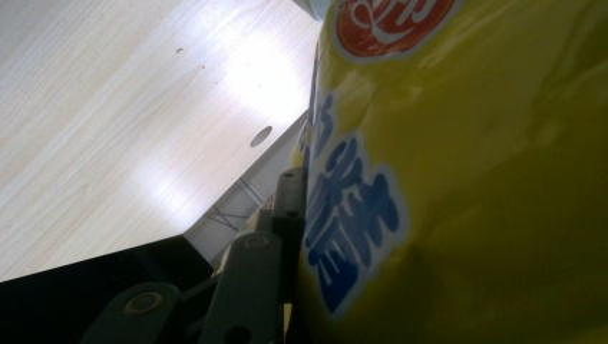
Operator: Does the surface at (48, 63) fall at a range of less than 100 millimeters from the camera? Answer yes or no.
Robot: no
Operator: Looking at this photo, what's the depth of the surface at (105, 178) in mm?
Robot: 302
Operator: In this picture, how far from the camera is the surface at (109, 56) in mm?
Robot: 211
